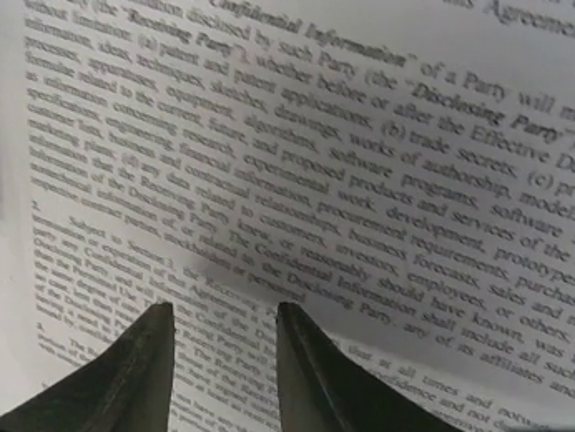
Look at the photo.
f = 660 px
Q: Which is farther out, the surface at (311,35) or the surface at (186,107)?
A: The surface at (186,107)
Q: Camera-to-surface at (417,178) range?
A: 0.134 meters
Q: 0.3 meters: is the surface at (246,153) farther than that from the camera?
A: No
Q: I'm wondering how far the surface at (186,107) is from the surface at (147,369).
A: 0.068 meters
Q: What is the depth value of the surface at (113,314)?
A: 0.194 meters
